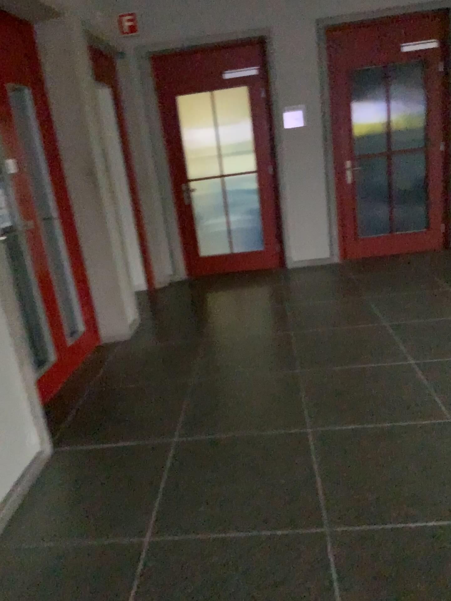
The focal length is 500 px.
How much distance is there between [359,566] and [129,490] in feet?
3.37

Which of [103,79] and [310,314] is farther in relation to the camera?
[103,79]

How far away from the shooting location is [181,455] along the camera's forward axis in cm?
244

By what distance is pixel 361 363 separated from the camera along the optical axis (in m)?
3.15

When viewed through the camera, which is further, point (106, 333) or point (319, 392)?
point (106, 333)

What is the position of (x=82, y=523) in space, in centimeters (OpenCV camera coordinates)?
(-58, 94, 207)

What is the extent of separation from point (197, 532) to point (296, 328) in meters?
2.11

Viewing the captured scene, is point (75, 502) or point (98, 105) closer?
point (75, 502)

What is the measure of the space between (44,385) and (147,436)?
90cm

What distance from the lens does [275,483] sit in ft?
7.09

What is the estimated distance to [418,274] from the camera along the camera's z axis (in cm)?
476

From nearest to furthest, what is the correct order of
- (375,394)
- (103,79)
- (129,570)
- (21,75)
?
1. (129,570)
2. (375,394)
3. (21,75)
4. (103,79)

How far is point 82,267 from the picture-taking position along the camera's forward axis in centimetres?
392

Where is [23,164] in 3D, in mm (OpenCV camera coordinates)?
(-1271, -820, 3186)

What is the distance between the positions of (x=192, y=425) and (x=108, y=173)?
7.93 feet

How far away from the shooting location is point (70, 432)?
9.12 ft

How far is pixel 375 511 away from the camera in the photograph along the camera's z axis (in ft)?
6.34

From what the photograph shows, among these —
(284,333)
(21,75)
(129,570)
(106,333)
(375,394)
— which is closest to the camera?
(129,570)

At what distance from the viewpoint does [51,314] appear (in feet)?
11.2

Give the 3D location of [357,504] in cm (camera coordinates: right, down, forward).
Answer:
(52, 83, 198)

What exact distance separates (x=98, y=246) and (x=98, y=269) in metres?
0.18

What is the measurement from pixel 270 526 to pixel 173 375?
153 cm

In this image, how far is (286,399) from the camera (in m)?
2.85
